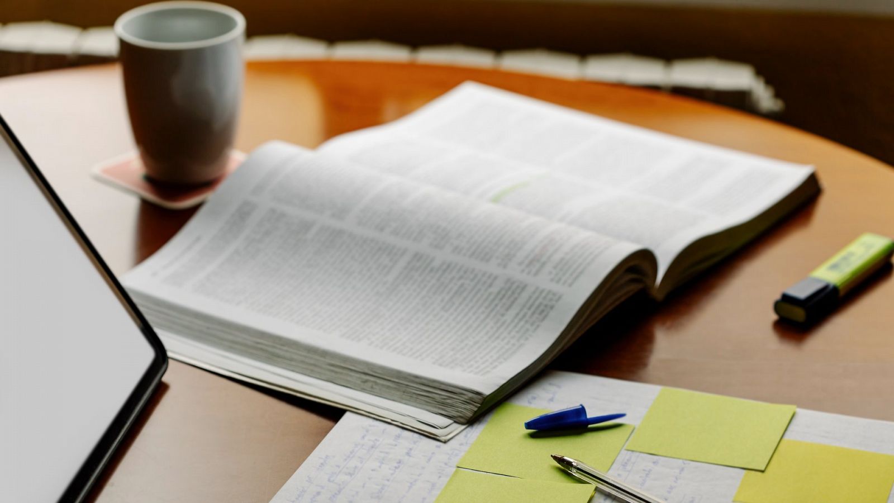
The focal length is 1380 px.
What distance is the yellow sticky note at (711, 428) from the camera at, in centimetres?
about 67.3cm
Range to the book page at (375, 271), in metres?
about 0.788m
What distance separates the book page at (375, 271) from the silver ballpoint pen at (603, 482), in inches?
about 8.4in
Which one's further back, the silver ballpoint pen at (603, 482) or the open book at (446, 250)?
the open book
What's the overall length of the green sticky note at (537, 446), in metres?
about 0.075m
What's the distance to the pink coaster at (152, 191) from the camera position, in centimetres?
about 90.1cm
